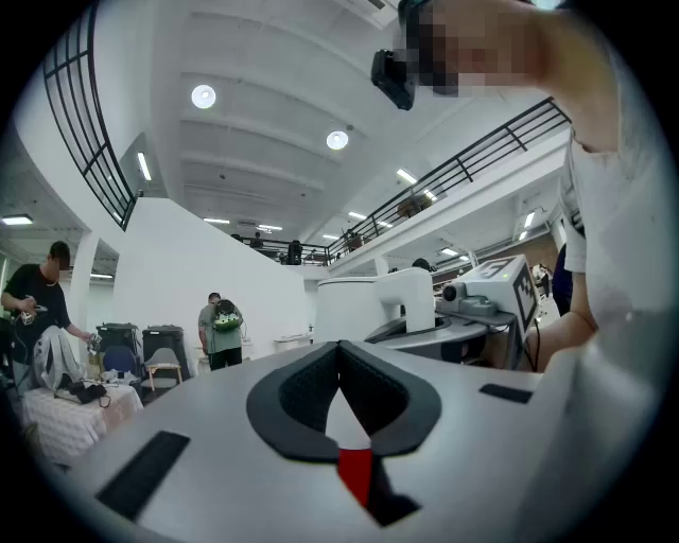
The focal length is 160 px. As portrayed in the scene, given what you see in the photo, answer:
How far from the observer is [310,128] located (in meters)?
3.012

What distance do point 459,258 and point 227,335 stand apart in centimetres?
671.6

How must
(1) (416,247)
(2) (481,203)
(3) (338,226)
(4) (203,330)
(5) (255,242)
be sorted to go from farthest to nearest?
(3) (338,226)
(5) (255,242)
(1) (416,247)
(2) (481,203)
(4) (203,330)

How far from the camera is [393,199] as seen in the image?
395.4 centimetres

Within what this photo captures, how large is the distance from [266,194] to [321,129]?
8.730 feet

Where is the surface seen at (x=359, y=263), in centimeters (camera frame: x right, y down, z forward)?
(58.4, -18.8, 453.1)

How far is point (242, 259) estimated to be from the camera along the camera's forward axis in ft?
9.084

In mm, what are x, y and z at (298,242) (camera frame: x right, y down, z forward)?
(-1414, -984, 5502)

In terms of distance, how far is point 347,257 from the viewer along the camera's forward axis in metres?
4.810

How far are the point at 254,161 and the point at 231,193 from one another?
56.09 inches

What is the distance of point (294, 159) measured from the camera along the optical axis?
3751 mm

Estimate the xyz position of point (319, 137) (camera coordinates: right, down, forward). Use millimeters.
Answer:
(-463, -3276, 3255)

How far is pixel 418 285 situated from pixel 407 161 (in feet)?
16.740

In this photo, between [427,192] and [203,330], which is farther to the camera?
[427,192]

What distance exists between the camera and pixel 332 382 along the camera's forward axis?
0.093 meters

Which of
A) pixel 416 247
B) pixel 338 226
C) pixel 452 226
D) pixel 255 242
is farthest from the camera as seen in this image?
pixel 338 226

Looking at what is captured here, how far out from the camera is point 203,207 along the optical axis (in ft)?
14.425

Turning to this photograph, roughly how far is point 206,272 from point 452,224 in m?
4.659

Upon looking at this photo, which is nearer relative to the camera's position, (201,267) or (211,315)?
(211,315)

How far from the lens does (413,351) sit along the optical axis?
0.314 ft

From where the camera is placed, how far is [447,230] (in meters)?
3.003

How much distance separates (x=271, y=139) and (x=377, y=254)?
394.9 centimetres
